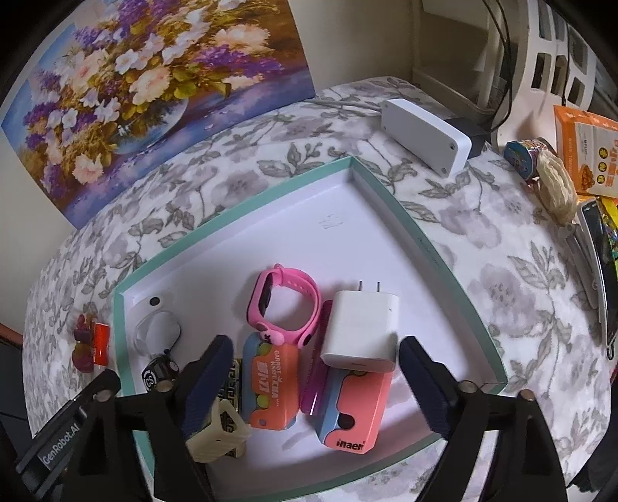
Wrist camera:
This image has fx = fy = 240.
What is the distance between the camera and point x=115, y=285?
23.9 cm.

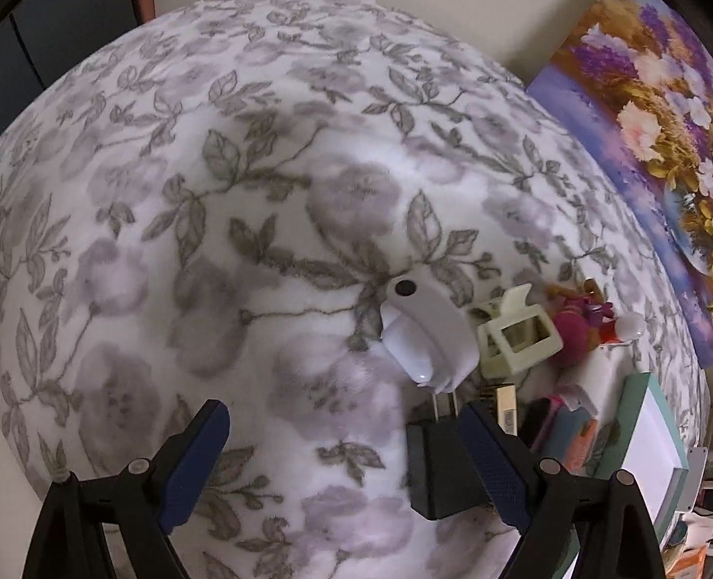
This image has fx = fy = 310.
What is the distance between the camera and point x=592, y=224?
24.8 cm.

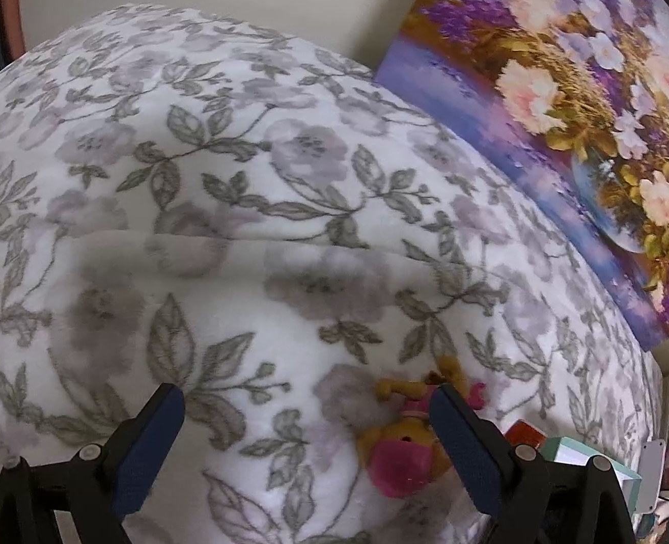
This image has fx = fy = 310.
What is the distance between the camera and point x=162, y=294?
14.7 cm.

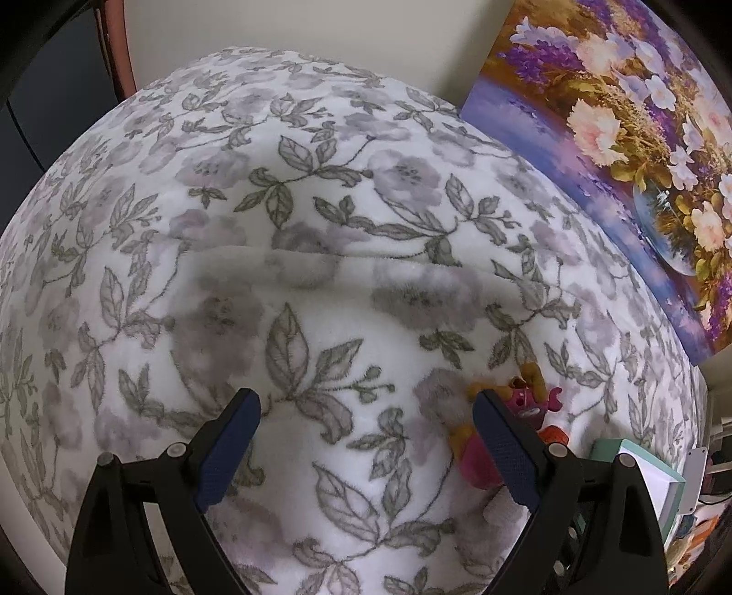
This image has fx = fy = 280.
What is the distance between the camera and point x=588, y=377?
17.9 cm.

